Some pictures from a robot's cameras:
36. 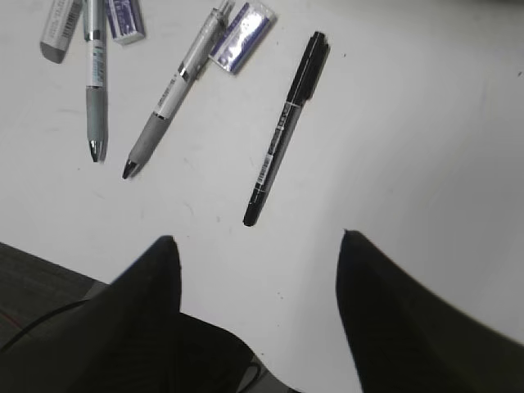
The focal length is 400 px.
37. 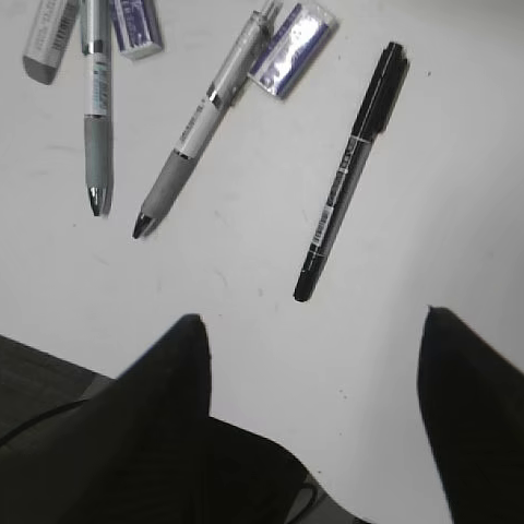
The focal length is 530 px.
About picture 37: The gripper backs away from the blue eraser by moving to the right.
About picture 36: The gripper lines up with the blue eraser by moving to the left.
